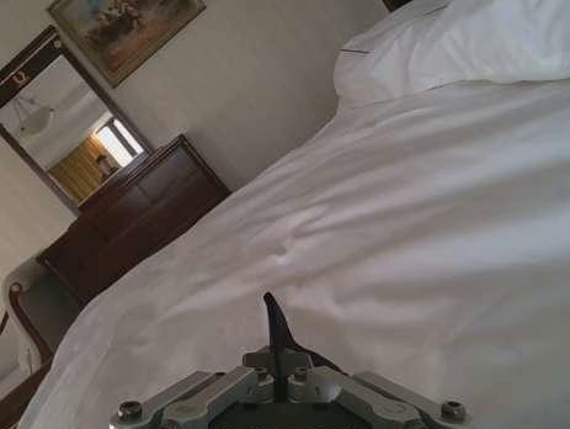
The image puts the point at x=171, y=170 at a depth of 2.83 m.
The point at x=495, y=58 appears at a camera distance of 0.64 m.
Looking through the camera, the point at x=268, y=138 is about 3.35 m away.
The range from the camera to the point at x=342, y=64 is 1.28 m.
The distance from the camera to the point at x=234, y=179 is 3.36 m.
